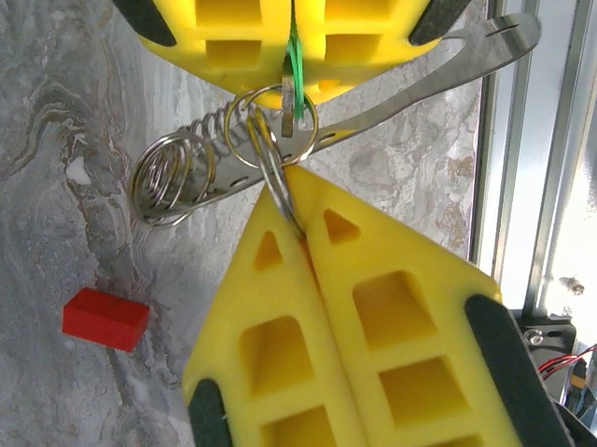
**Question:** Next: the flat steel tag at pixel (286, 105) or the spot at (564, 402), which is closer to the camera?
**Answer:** The flat steel tag at pixel (286, 105).

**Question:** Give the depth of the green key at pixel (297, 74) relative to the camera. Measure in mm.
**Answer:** 71 millimetres.

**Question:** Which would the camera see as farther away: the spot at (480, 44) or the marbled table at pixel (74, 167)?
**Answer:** The marbled table at pixel (74, 167).

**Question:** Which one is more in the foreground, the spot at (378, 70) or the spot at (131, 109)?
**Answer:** The spot at (378, 70).

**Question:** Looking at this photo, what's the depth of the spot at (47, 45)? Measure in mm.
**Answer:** 240 millimetres.

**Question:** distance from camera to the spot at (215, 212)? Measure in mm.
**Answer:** 281 millimetres.

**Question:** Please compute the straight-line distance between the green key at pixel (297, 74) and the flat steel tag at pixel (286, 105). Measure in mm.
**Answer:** 6 millimetres.

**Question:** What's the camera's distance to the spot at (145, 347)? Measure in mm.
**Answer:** 342 millimetres.

